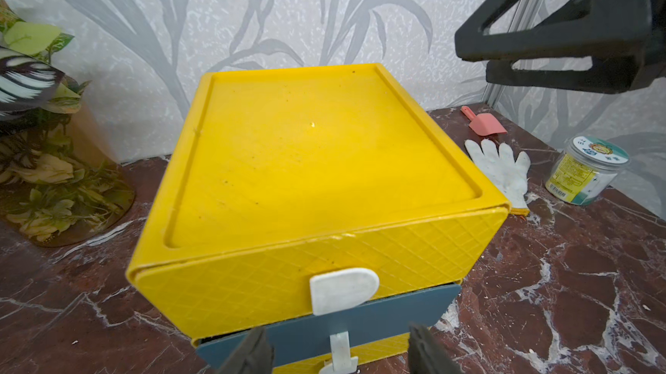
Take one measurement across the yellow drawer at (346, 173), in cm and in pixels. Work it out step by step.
Real size ≈ 18.2 cm
Edges: (148, 219), (458, 148)
Size in the image = √((458 - 148)² + (219 - 148)²) = 318 px
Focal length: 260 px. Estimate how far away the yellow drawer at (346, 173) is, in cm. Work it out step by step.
Depth = focal length · real size / size in the image = 260 · 18.2 / 318 = 14.9 cm
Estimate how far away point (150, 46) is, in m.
0.448
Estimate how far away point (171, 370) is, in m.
0.274
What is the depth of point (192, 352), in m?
0.286
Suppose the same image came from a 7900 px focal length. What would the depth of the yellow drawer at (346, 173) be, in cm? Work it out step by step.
Depth = focal length · real size / size in the image = 7900 · 18.2 / 318 = 452.1 cm
